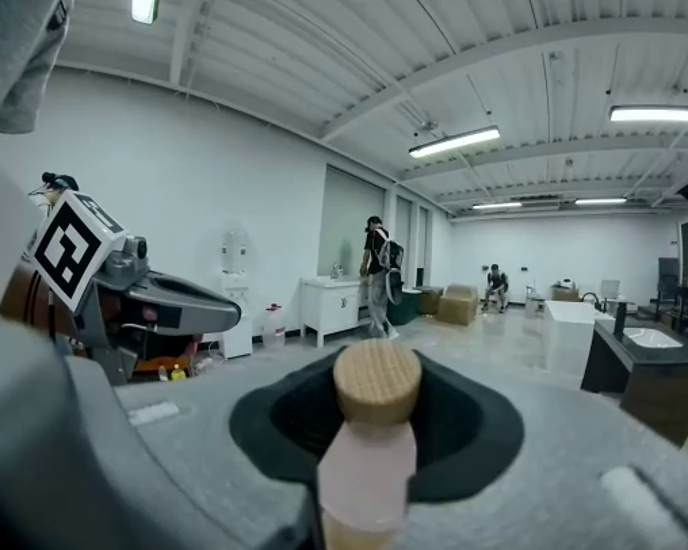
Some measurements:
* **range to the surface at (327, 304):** 2.566 meters
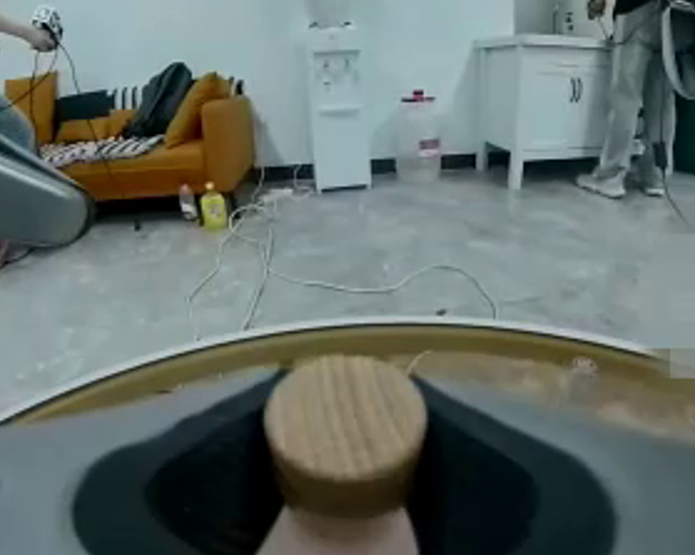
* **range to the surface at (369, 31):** 1.821 meters
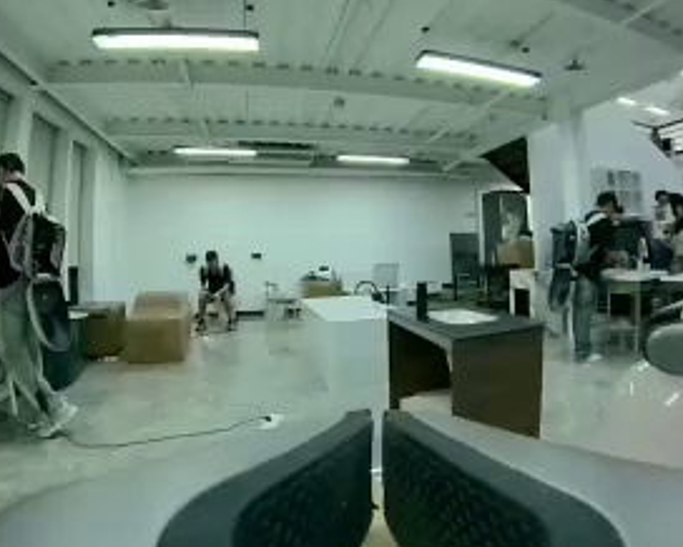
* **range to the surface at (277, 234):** 5.466 meters
